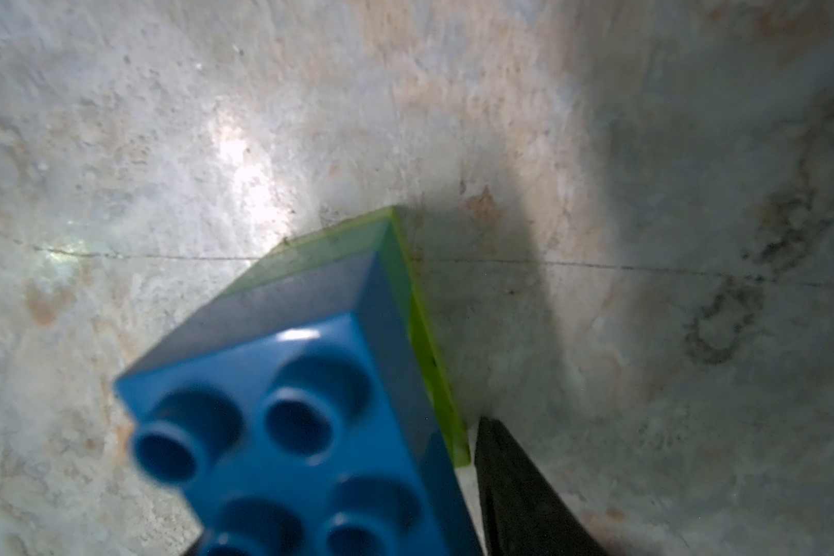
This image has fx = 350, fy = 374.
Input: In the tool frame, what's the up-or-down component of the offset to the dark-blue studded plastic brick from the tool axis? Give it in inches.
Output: up 1.8
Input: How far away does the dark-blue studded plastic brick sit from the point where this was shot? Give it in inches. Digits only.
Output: 1.8
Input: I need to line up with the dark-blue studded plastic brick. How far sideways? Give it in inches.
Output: left 0.4
